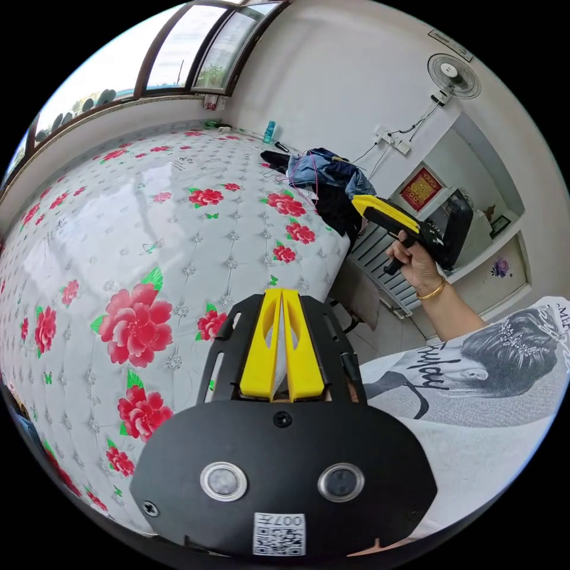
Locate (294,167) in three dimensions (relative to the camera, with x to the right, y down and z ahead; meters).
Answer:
(0.045, -0.745, 0.869)

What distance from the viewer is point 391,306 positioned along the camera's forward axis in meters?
1.885

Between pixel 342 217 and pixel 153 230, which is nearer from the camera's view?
pixel 153 230

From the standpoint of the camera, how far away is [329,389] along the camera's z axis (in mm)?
61

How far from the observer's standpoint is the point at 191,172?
628mm

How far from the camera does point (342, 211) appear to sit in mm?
823

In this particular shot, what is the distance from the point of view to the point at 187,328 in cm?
32.6

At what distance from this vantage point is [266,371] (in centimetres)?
6.8

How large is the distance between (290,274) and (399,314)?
2036mm

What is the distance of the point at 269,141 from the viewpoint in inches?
50.49

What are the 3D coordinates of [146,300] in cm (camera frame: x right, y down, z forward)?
(-33.4, 2.9, 31.1)

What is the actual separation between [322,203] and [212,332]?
846 mm

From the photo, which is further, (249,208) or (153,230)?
(249,208)

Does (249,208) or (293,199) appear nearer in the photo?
(249,208)

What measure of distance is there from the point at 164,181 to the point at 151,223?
311 mm

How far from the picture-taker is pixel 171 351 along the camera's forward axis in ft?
0.945

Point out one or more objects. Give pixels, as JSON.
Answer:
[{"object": "bed", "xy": [124, 225]}]

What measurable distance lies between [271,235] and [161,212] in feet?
1.359
